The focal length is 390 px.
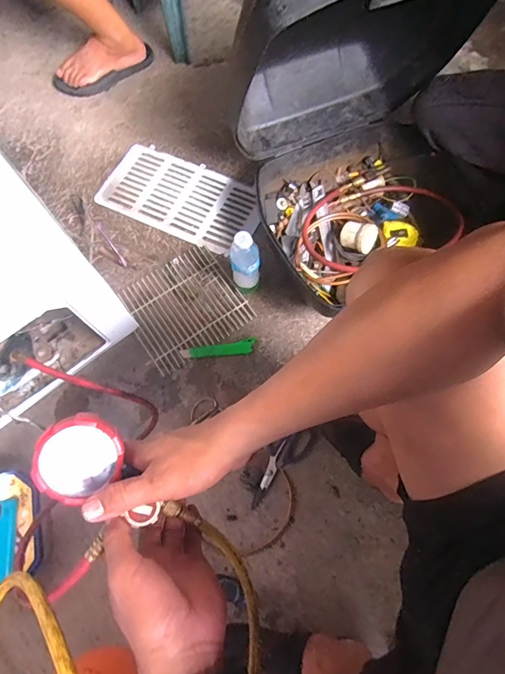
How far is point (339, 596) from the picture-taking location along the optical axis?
673mm

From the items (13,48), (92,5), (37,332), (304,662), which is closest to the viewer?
(304,662)

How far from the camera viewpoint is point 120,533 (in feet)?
1.040

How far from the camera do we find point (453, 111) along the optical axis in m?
0.747

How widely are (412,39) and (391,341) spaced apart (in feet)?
2.545

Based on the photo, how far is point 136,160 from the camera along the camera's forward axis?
995 mm

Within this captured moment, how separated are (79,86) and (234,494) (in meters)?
1.121

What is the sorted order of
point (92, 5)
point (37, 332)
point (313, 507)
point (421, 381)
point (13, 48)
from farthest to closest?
point (13, 48) → point (92, 5) → point (37, 332) → point (313, 507) → point (421, 381)

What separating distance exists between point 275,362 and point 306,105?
54.8cm

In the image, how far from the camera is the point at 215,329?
840 millimetres

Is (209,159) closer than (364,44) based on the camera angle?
No

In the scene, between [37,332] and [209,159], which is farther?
[209,159]

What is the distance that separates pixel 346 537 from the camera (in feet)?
2.301

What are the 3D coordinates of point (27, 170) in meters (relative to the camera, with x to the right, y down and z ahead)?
(-0.589, -0.436, 1.026)

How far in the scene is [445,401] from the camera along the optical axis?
34.9 centimetres

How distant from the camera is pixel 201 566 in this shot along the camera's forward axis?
345 millimetres

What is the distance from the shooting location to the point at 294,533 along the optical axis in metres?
0.707

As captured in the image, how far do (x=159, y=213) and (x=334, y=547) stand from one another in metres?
0.810

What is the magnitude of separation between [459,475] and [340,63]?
82.8cm

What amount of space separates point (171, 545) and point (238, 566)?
94 millimetres

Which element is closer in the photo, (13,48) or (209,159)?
(209,159)

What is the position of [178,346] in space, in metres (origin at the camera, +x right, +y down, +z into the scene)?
(-0.156, 0.020, 0.825)

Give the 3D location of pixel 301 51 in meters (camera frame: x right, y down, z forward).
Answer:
(0.099, -0.577, 0.790)
